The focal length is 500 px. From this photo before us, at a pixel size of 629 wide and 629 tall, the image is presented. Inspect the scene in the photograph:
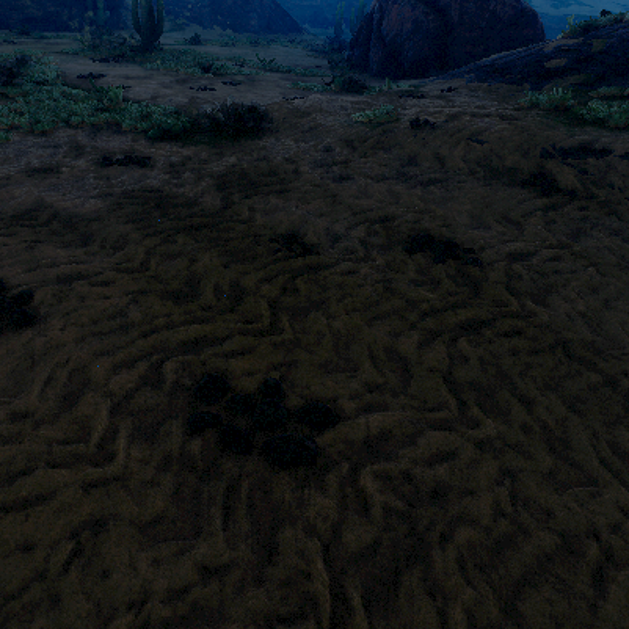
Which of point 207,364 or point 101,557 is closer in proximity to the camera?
point 101,557

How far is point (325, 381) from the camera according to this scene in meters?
3.11

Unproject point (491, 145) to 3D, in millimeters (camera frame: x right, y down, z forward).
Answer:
(2449, -2357, 6771)

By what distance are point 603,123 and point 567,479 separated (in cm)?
642

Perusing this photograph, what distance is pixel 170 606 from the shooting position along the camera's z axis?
1997 mm

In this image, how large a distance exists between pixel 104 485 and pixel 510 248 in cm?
397

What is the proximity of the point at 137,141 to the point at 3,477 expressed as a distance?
21.6ft

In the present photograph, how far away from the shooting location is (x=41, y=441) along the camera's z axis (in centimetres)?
259

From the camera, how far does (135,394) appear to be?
9.61 feet

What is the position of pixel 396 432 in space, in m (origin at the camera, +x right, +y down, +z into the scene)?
(0.45, 0.64, 2.84)

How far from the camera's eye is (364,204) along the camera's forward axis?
221 inches

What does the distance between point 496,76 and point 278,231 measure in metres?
9.52

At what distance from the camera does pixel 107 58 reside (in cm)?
1636

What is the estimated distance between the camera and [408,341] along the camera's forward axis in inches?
139

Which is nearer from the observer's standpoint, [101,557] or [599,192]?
[101,557]

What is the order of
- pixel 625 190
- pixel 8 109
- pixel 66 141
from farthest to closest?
1. pixel 8 109
2. pixel 66 141
3. pixel 625 190

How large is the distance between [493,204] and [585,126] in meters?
2.61

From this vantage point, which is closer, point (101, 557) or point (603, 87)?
point (101, 557)

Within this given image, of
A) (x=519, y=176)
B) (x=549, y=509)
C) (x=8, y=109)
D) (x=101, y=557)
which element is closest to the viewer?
(x=101, y=557)

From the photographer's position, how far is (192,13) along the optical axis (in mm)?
36065

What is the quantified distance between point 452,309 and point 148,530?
263 centimetres

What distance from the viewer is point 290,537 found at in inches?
88.7

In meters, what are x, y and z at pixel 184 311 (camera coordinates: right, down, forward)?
(-0.95, -0.04, 3.66)
